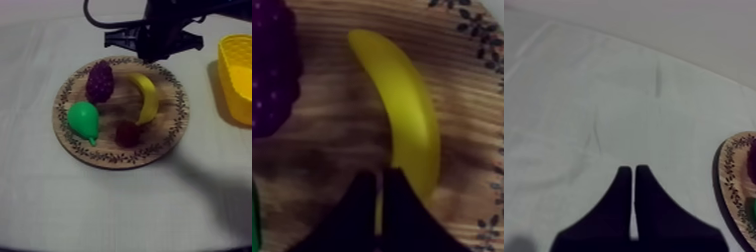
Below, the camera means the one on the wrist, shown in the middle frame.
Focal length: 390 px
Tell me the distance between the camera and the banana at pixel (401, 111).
23.4 cm

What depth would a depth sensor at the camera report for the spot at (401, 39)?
26.4 cm

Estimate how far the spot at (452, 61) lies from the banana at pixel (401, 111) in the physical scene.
5.7 cm

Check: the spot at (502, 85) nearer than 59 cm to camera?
yes

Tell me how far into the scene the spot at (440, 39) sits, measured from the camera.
25.9 cm

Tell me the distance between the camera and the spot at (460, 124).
26.2 cm

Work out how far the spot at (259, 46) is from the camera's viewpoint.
23.6 cm

